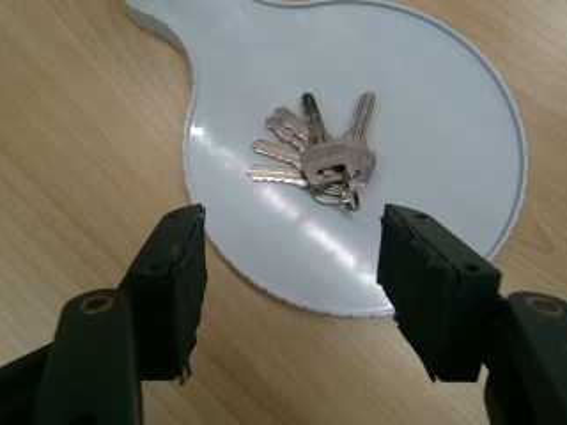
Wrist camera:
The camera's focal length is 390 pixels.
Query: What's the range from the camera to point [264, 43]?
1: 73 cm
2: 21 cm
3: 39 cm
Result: 2
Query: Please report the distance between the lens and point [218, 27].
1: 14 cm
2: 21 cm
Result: 2
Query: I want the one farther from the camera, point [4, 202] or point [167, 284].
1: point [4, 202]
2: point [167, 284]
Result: 1
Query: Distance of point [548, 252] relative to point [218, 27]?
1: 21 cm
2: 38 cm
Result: 1
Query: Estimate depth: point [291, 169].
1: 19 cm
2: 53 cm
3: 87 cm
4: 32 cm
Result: 1
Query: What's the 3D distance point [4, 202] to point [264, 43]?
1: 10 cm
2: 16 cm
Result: 2
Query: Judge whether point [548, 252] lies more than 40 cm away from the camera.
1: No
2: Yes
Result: 1
